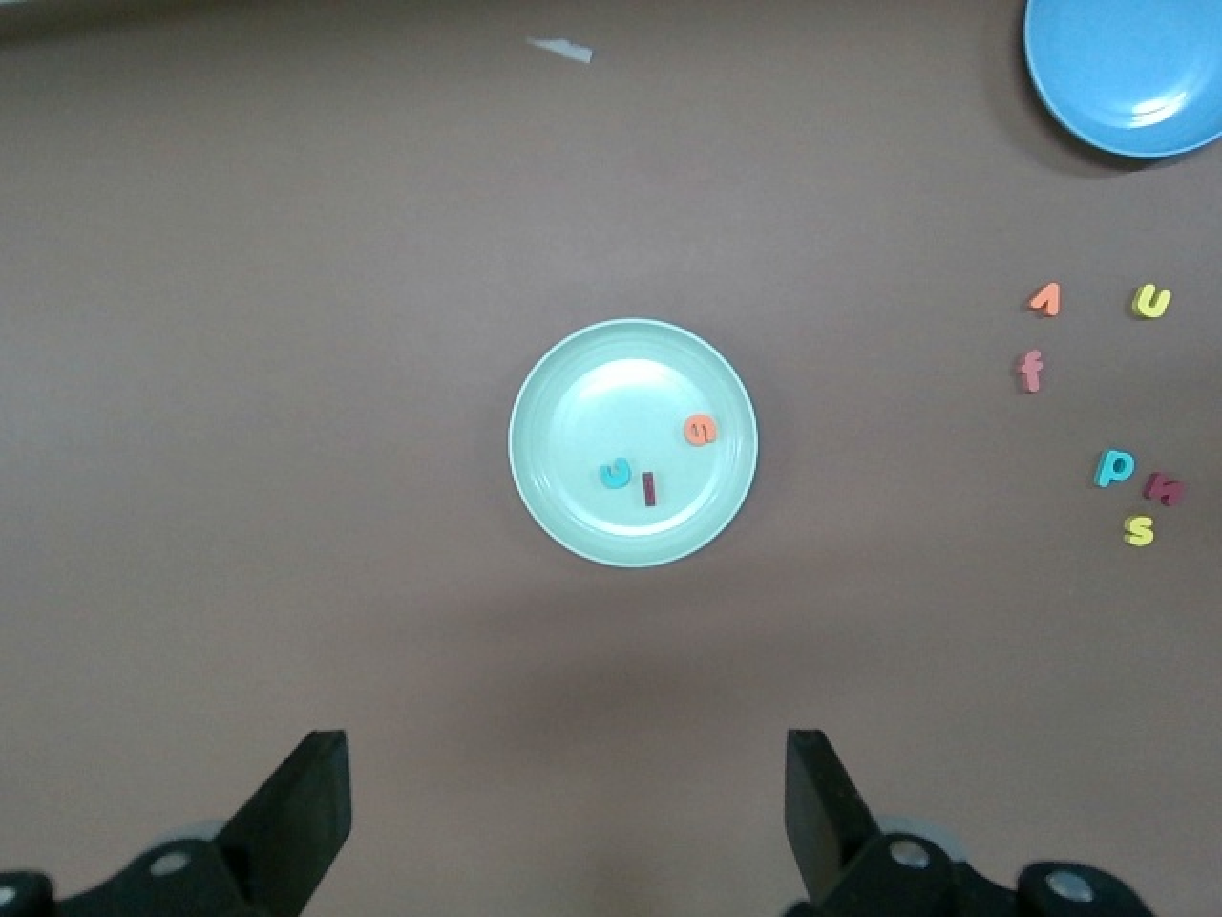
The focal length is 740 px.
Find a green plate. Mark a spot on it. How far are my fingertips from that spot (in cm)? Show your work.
Where the fingertips would meet: pixel (570, 746), depth: about 16.4 cm
Green plate: pixel (608, 444), depth: about 60.8 cm
Forward = object depth - fingertip depth = 60.8 - 16.4 = 44.4 cm
Right of the fingertips: about 0.3 cm
Down from the fingertips: about -8.1 cm
Distance = sqrt(forward^2 + right^2 + down^2) = sqrt(44.4^2 + 0.3^2 + (-8.1)^2) = 45.1 cm
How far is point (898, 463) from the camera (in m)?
0.61
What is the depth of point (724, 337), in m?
0.60
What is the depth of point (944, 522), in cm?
61.4
